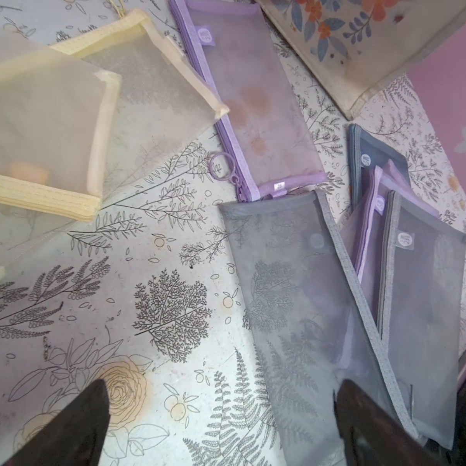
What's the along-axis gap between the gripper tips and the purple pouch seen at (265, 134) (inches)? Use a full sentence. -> The fingertips would draw even with the purple pouch seen at (265, 134) after a forward move of 9.1 inches.
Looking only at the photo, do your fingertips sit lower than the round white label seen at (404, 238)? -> Yes.
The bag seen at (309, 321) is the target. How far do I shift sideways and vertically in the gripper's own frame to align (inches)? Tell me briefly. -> You'd move 3.0 inches right and 3.3 inches down.
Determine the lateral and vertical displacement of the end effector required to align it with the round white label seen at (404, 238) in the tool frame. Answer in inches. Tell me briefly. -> It's 8.8 inches right and 2.2 inches down.
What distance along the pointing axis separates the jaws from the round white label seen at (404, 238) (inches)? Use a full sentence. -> In the gripper's forward direction, the gap from the tips to the round white label seen at (404, 238) measures 9.1 inches.
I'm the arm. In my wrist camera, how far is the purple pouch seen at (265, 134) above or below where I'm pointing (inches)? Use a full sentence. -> To bring the jaws onto the purple pouch seen at (265, 134) vertically in the wrist view, the gripper should travel 2.3 inches up.
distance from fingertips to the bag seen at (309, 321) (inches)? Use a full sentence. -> The separation between the fingertips and the bag seen at (309, 321) measures 6.6 inches.
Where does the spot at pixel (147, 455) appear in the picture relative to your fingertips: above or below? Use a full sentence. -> The spot at pixel (147, 455) appears below the fingertips in the picture.
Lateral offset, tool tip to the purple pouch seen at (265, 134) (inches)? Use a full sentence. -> For the fingers to line up with the purple pouch seen at (265, 134), the hand should shift 1.6 inches right.
